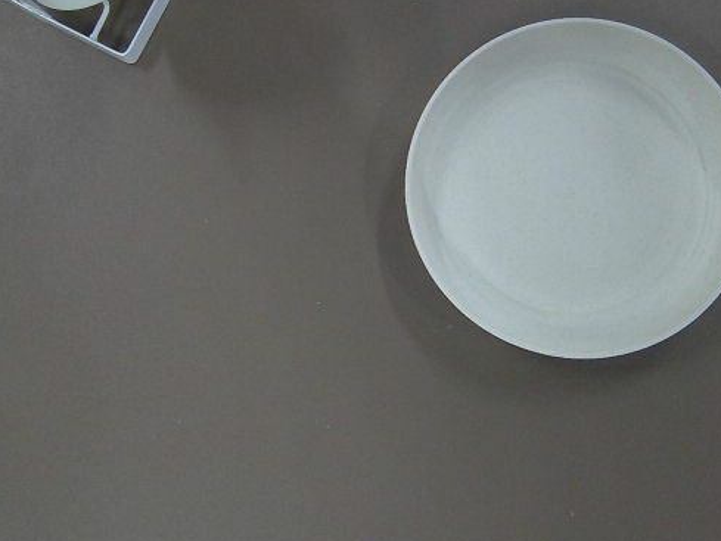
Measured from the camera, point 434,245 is 16 inches away.
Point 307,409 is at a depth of 17 inches.
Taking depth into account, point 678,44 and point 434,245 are 8 inches apart.
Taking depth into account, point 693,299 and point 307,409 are 9 inches apart.
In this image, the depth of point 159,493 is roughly 17 inches.
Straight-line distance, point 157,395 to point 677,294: 13 inches.
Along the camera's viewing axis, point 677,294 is 16 inches out.
